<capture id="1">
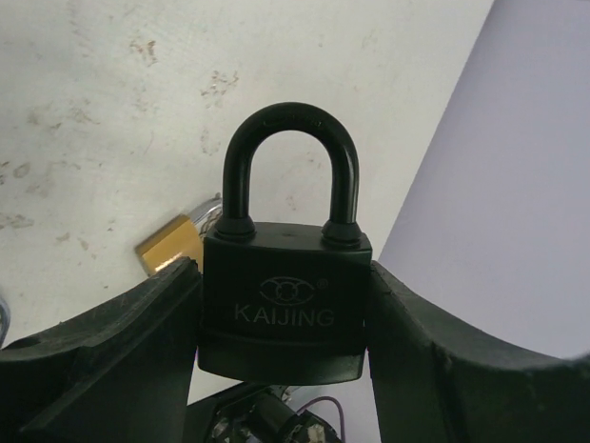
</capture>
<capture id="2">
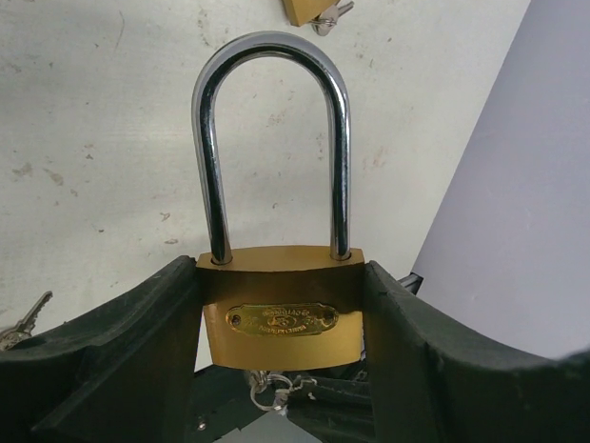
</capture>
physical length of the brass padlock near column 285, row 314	0.11 meters
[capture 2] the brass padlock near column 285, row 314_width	0.05 meters
